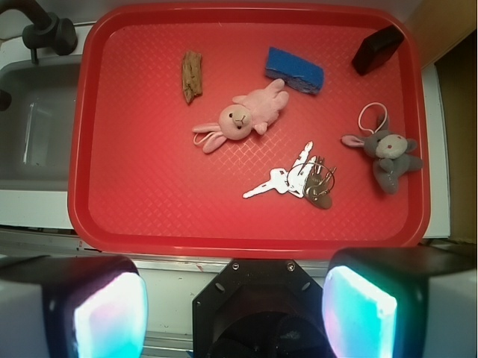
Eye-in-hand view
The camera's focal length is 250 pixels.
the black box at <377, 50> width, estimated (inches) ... 2.4
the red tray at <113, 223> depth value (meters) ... 0.281
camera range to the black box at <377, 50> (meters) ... 0.246
